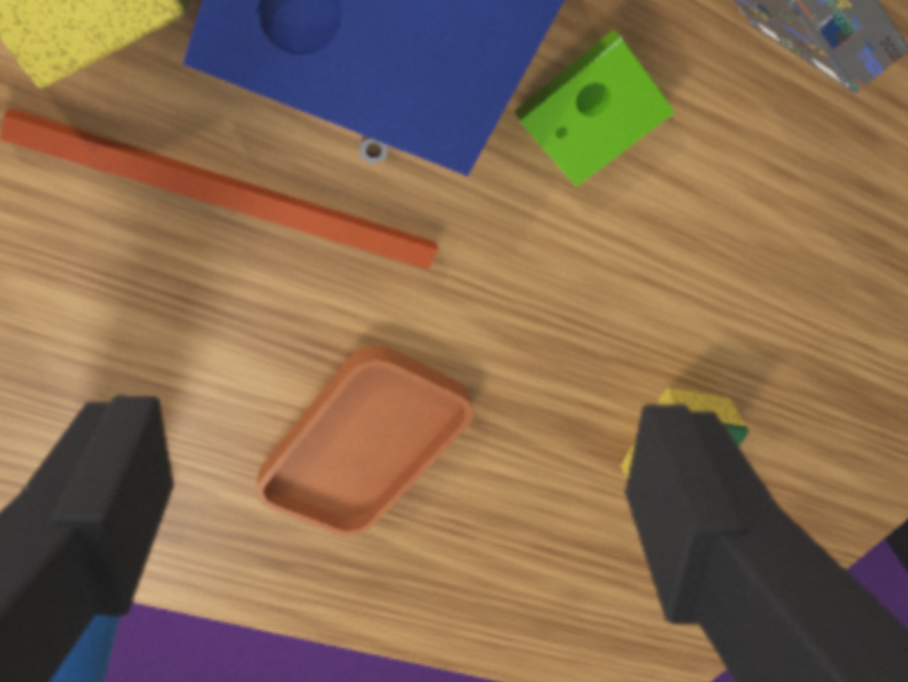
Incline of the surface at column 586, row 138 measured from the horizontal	0 degrees
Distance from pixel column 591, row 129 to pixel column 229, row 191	9 inches
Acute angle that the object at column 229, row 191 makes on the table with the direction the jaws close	21 degrees
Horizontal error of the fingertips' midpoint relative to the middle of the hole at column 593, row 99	6 inches
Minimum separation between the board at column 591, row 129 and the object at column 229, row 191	4 inches
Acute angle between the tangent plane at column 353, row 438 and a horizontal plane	0 degrees
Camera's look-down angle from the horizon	51 degrees
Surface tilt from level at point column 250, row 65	0 degrees
